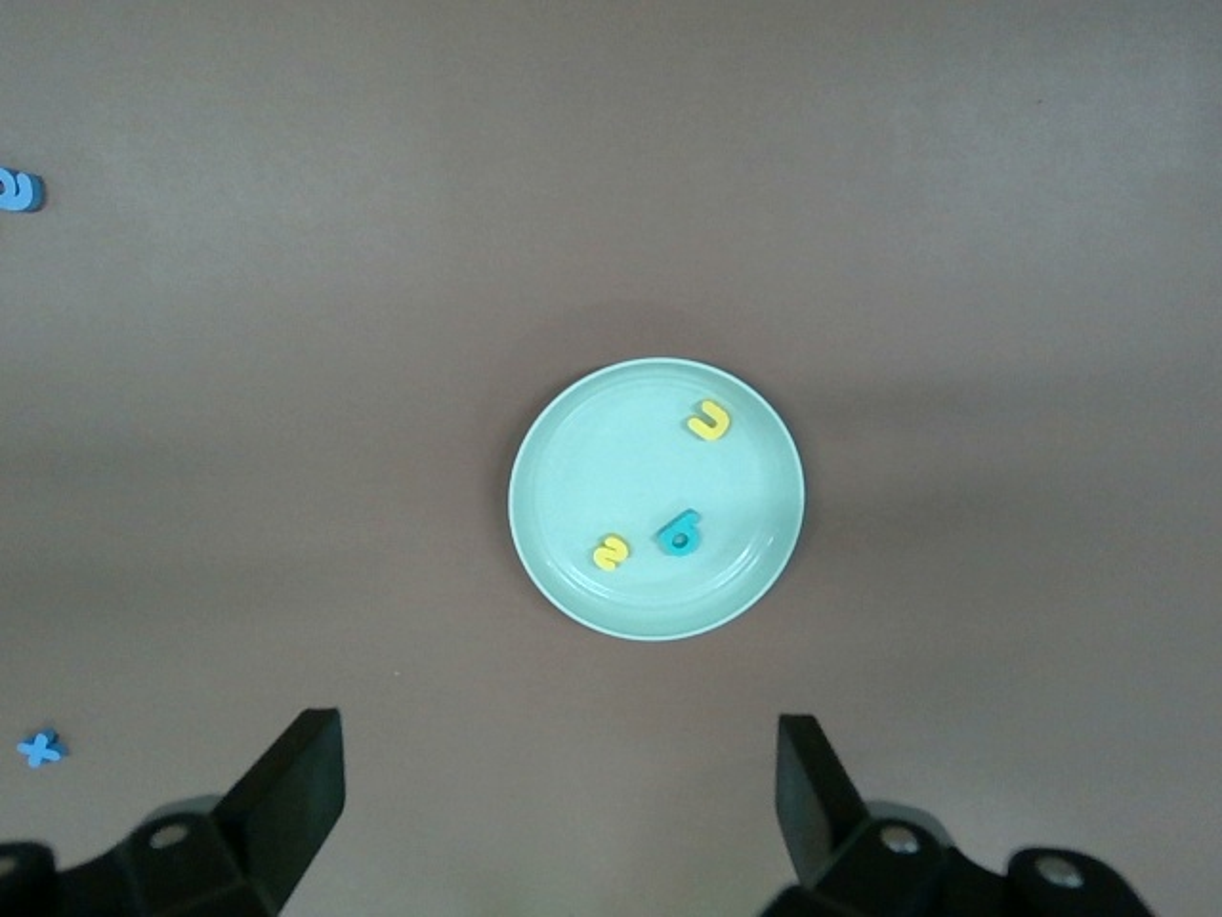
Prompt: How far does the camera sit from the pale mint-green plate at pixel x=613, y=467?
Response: The depth is 51 cm.

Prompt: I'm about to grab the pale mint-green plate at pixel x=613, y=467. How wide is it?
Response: Something like 20 cm.

